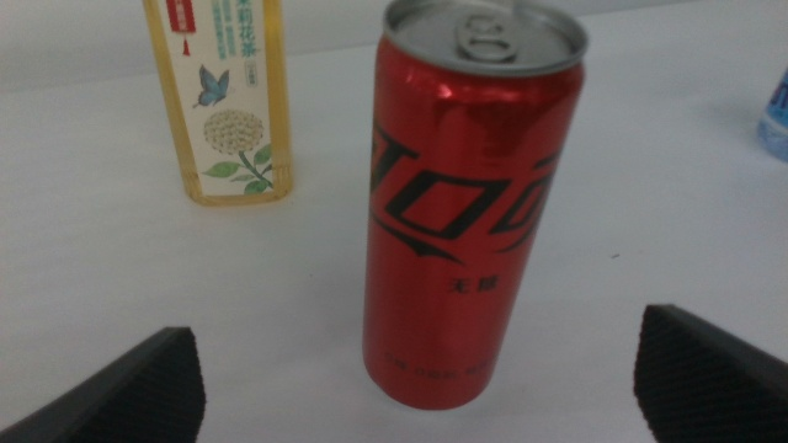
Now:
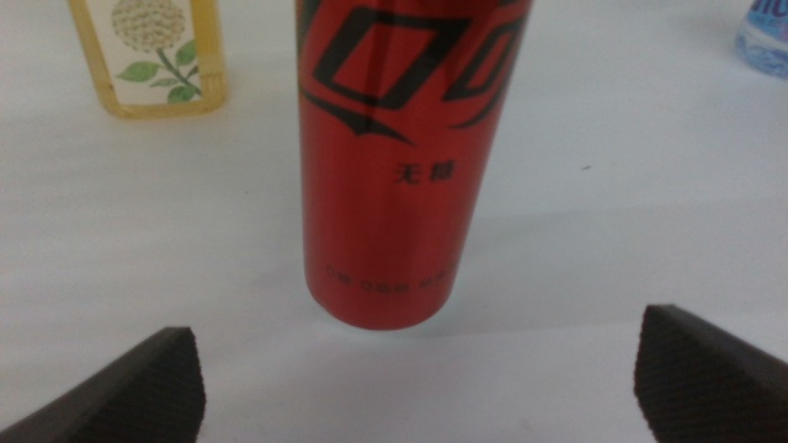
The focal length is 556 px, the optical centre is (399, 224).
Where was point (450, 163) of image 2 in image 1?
[493, 277]
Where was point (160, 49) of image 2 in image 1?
[241, 152]
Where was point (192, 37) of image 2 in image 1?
[269, 142]
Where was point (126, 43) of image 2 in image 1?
[213, 147]
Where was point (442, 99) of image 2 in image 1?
[489, 232]
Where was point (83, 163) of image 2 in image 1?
[171, 247]
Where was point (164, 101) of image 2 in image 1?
[241, 193]
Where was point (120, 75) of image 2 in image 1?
[206, 172]
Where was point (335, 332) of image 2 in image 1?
[389, 409]
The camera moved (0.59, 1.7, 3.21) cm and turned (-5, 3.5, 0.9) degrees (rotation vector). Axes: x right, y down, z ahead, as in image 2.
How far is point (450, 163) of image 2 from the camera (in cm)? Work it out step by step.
In image 1: (493, 277)
Lens distortion: small
Without the rotation = (493, 277) rotated by (5, -3.5, -0.9) degrees = (458, 227)
Shift in y = 227 − 163 = 64 px
Pixels from centre = 227 − 224 = 3 px
Depth = (focal length × move down − pixels from centre × move ahead) ÷ shift = (556 × 1.7 − 3 × 3.21) ÷ 64 = (945.2 − 9.63) ÷ 64 = 935.57 ÷ 64 = 14.6 cm
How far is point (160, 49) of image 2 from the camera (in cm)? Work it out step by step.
In image 1: (241, 152)
Lens distortion: small
Without the rotation = (241, 152) rotated by (5, -3.5, -0.9) degrees = (199, 103)
Shift in y = 103 − 49 = 54 px
Pixels from centre = 103 − 224 = -121 px
Depth = (focal length × move down − pixels from centre × move ahead) ÷ shift = (556 × 1.7 − (-121) × 3.21) ÷ 54 = (945.2 − (-388.41)) ÷ 54 = 1333.61 ÷ 54 = 24.7 cm
